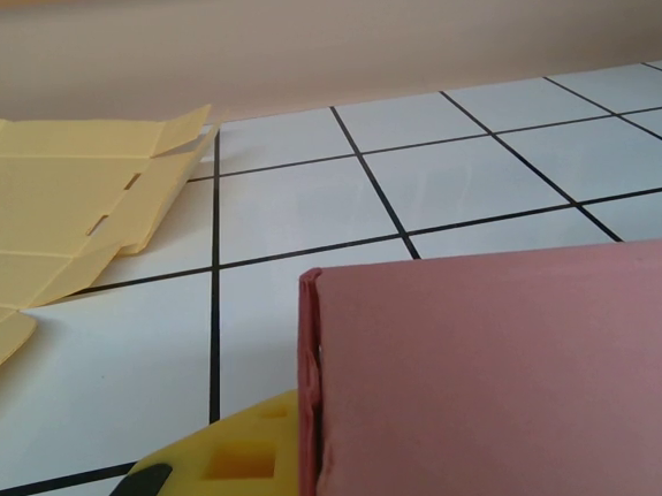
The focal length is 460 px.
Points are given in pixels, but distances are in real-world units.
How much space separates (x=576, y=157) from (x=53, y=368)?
31.6cm

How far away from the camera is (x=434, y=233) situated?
0.242m

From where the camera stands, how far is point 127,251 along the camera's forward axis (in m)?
0.238

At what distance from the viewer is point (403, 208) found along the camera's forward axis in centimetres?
26.3

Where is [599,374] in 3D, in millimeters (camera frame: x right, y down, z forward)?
(32, 15, 54)

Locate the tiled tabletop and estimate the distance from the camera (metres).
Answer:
[476, 165], 0.297 metres

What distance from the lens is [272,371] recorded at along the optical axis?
0.585 feet

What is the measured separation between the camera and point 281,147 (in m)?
0.339

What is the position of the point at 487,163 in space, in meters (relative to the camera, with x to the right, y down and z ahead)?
(0.102, -0.055, 0.297)

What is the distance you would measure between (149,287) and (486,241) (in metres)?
0.171

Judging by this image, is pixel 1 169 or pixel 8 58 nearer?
pixel 1 169

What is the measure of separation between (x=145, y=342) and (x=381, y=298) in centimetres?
16.5

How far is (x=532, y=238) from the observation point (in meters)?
0.233

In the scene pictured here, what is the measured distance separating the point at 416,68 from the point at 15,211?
0.349 meters

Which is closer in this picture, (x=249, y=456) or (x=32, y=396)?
(x=249, y=456)

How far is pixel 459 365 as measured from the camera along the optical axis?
2.16 inches

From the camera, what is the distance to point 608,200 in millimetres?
255

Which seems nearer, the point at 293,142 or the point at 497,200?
the point at 497,200
